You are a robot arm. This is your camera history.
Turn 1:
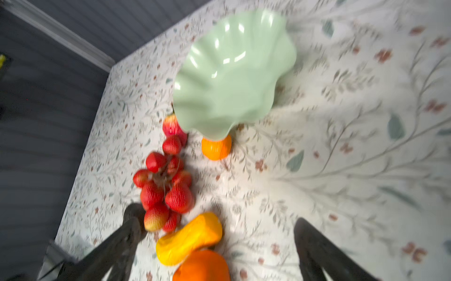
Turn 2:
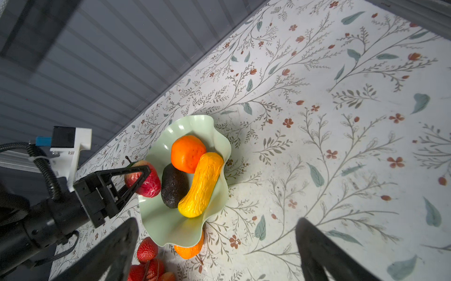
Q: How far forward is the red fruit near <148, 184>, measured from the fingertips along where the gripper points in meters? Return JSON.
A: {"answer_m": 0.16}
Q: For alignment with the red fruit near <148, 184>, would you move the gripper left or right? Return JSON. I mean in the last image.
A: {"answer": "left"}
